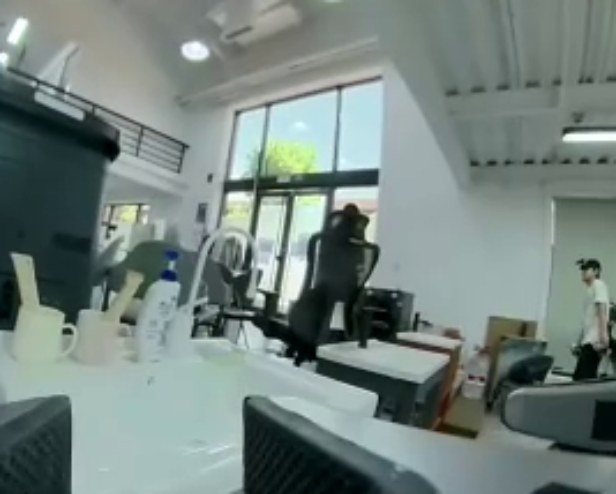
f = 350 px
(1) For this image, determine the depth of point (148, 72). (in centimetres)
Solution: 570.6 centimetres
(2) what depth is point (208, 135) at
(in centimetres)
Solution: 690.4 centimetres
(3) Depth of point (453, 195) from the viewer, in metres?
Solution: 4.989 metres
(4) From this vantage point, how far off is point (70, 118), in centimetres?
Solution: 61.7 centimetres
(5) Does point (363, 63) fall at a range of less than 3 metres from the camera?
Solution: Nope
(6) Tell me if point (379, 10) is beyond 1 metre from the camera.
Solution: Yep
